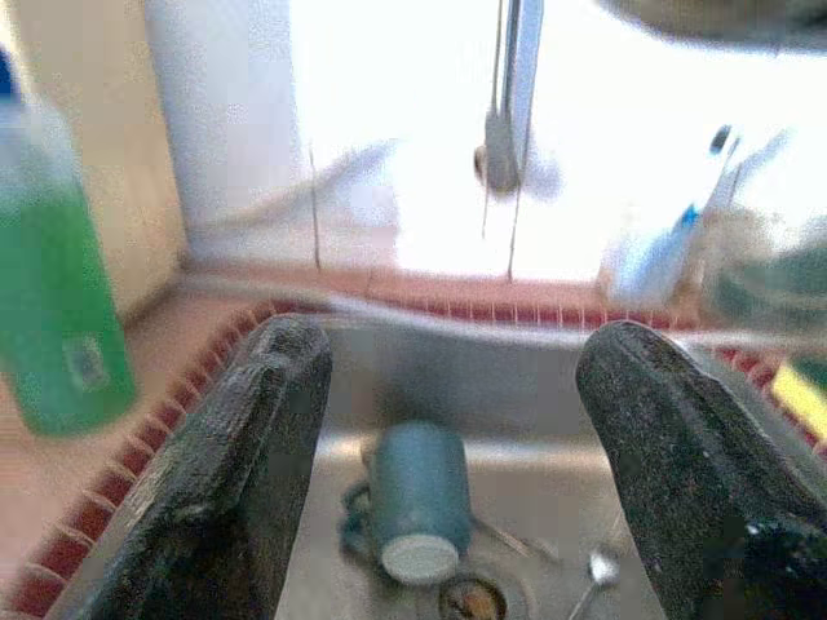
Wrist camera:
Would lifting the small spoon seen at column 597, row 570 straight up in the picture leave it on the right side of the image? yes
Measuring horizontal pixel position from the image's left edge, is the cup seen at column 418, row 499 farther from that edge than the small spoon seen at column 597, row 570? no
